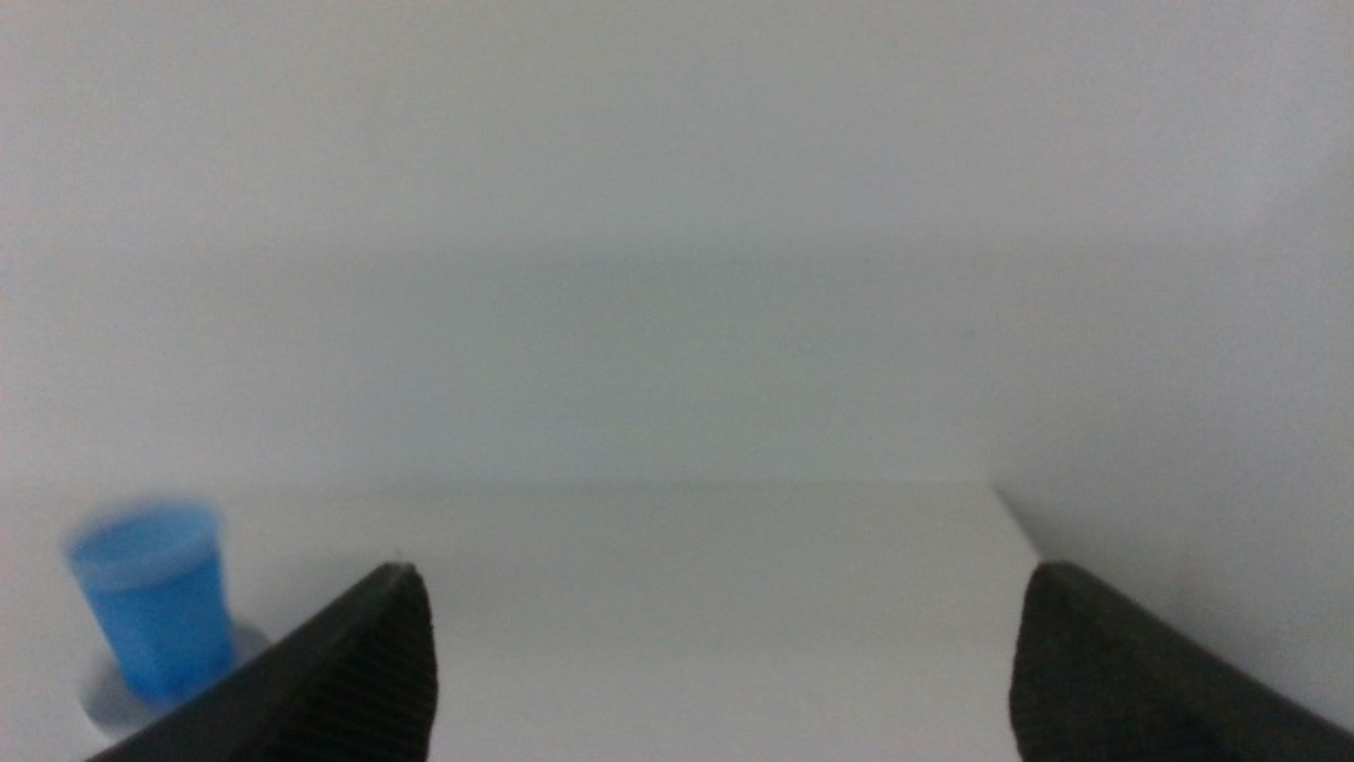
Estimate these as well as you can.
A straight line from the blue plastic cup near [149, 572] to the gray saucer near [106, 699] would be 3.0 inches long.
